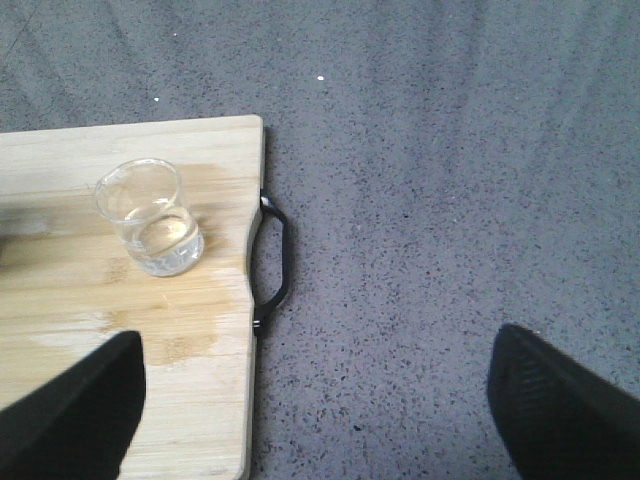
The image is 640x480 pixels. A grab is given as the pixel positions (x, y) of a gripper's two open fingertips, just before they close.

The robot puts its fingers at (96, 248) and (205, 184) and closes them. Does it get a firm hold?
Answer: Yes

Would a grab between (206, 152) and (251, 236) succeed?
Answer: No

